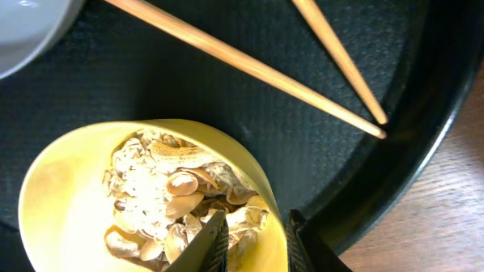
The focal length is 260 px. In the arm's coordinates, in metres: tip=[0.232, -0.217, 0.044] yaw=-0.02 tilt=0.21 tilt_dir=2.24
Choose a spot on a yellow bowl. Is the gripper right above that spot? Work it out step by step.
Yellow bowl: at (65, 207)
Going straight down, the gripper lands at: (271, 164)
Gap right in the picture ≈ -0.102 m
Gap up in the picture ≈ -0.017 m
Picture right, in the arm's axes = (cos(yaw), sin(yaw)) = (cos(-0.02), sin(-0.02)) = (1.000, -0.020)
Picture up, in the arm's axes = (-sin(yaw), cos(yaw)) = (0.020, 1.000)
Move = gap right × picture right + gap up × picture up = -0.102 × (1.000, -0.020) + (-0.017) × (0.020, 1.000) = (-0.102, -0.015) m
Goal = tip + move = (0.232, -0.217) + (-0.102, -0.015) = (0.130, -0.232) m
Length of the move = √((-0.102)² + (-0.015)²) = 0.103 m
Lined up (within 0.02 m)? 0.103 ≥ 0.02, so no
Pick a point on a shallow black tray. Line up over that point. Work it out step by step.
Shallow black tray: at (119, 73)
Going straight down, the gripper lands at: (271, 164)
Gap right in the picture ≈ -0.082 m
Gap up in the picture ≈ 0.048 m
Picture right, in the arm's axes = (cos(yaw), sin(yaw)) = (cos(-0.02), sin(-0.02)) = (1.000, -0.020)
Picture up, in the arm's axes = (-sin(yaw), cos(yaw)) = (0.020, 1.000)
Move = gap right × picture right + gap up × picture up = -0.082 × (1.000, -0.020) + 0.048 × (0.020, 1.000) = (-0.081, 0.050) m
Goal = tip + move = (0.232, -0.217) + (-0.081, 0.050) = (0.151, -0.167) m
Length of the move = √((-0.081)² + 0.050²) = 0.095 m
Lined up already (within 0.02 m)? 0.095 ≥ 0.02, so no
